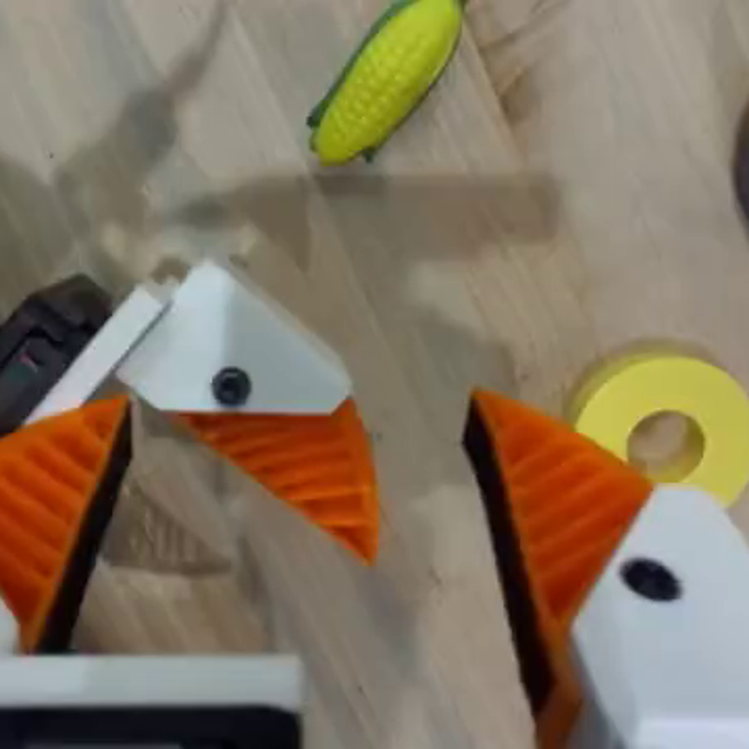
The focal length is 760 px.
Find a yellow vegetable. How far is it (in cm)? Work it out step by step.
Location: (388, 75)
Opposite edges: (352, 54), (420, 102)
Size in pixels = √((420 − 352)² + (102 − 54)²) = 83 px
Physical size ≈ 3.6 cm
Depth = focal length × physical size / size in pixels = 760 × 3.6 / 83 = 33.0 cm
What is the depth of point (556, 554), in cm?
11.2
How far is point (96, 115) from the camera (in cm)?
36.1
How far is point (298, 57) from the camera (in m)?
0.350
